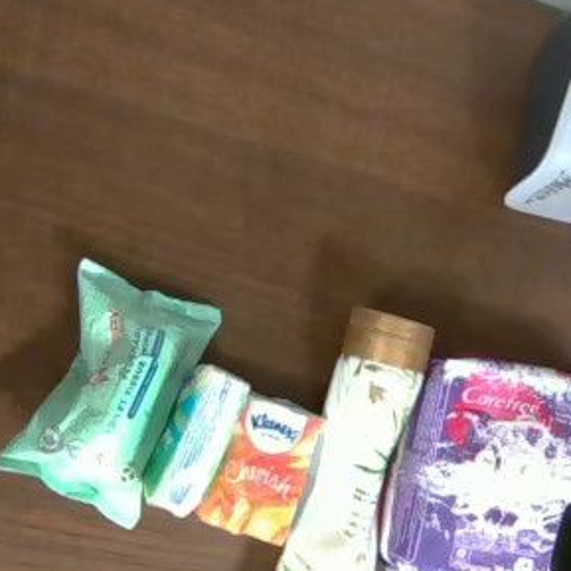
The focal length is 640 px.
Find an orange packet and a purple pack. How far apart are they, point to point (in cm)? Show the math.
Orange packet: pixel (259, 485), depth: about 34.7 cm
Purple pack: pixel (522, 443), depth: about 33.5 cm
Gap across the image: about 14.0 cm
Depth gap = 34.7 - 33.5 = 1.2 cm
Total distance = sqrt(gap across the image^2 + depth gap^2) = sqrt(14.0^2 + 1.2^2) = 14.1 cm
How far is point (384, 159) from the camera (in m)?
0.399
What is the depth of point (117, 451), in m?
0.323
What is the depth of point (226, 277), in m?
0.381
